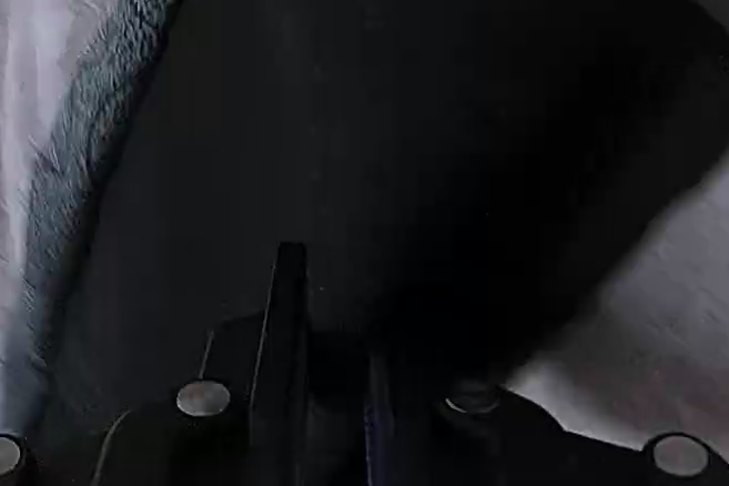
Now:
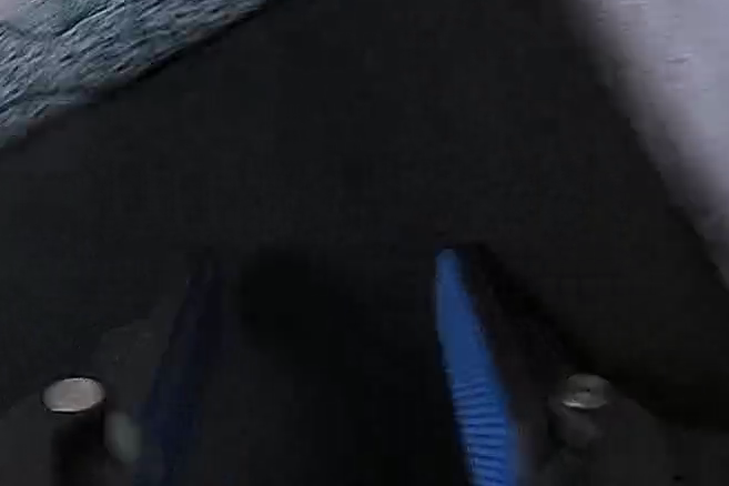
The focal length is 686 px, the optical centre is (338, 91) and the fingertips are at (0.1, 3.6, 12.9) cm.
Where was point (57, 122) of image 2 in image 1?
[129, 115]
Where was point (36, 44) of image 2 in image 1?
[96, 66]
